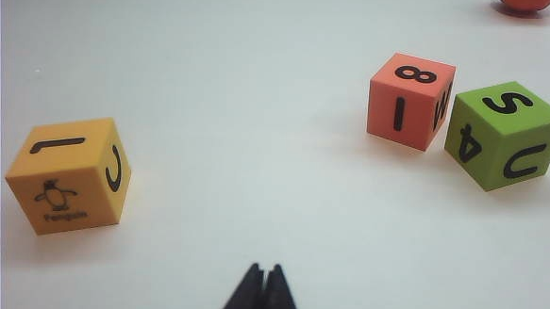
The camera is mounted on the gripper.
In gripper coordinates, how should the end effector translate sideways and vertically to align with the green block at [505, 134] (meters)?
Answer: right by 0.128; down by 0.067
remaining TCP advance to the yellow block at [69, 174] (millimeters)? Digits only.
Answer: 130
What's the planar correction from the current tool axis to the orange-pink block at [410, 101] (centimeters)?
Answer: right by 8.0; down by 7.3
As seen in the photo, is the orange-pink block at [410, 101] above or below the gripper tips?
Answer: above
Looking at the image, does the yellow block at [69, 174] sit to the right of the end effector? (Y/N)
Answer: N
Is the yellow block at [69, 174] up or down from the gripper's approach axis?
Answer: down
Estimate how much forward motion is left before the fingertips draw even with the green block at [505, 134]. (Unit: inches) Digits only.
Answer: 6.4
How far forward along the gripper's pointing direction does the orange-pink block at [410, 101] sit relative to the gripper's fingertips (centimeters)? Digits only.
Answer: 21.2
